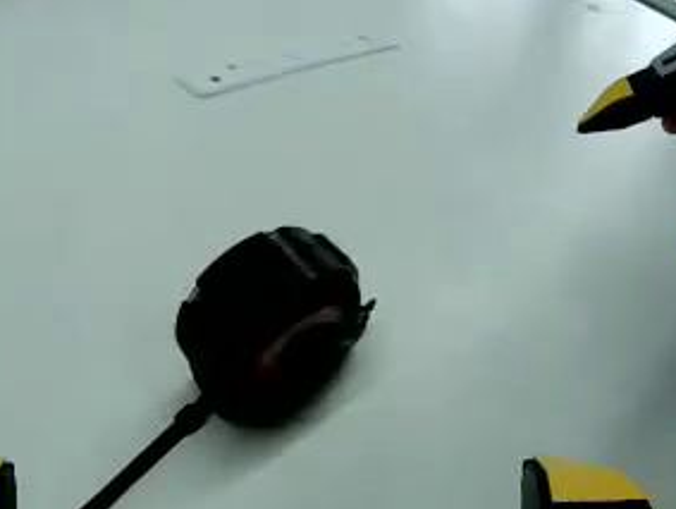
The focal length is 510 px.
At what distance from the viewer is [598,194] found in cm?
43.9

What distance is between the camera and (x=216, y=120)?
16.75 inches

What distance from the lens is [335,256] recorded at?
226mm

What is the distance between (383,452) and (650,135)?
58.1 centimetres

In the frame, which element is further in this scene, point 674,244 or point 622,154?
point 622,154

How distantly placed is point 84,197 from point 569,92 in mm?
602

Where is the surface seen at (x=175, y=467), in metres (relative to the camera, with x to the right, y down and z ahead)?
(-0.074, 0.102, 0.216)

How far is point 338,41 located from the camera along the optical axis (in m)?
0.593

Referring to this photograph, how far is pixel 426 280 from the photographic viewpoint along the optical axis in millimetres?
328

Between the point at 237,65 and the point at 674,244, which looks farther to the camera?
the point at 237,65

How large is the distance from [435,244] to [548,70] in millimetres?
466

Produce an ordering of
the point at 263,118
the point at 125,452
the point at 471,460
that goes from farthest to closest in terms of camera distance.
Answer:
the point at 263,118, the point at 471,460, the point at 125,452

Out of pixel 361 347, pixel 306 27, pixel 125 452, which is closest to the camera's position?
pixel 125 452

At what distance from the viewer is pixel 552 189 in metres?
0.430

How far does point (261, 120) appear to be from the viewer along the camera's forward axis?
0.433m

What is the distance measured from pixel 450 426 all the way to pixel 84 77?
0.467 m

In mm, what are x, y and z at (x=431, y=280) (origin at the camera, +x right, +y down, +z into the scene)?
(61, 18, 329)

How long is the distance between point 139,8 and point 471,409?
0.658 m

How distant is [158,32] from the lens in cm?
55.3

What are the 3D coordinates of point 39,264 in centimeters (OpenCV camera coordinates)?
(-18.8, 0.9, 28.2)

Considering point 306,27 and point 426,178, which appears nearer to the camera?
point 426,178

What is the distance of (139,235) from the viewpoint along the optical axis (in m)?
0.315

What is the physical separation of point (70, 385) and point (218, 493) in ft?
0.316
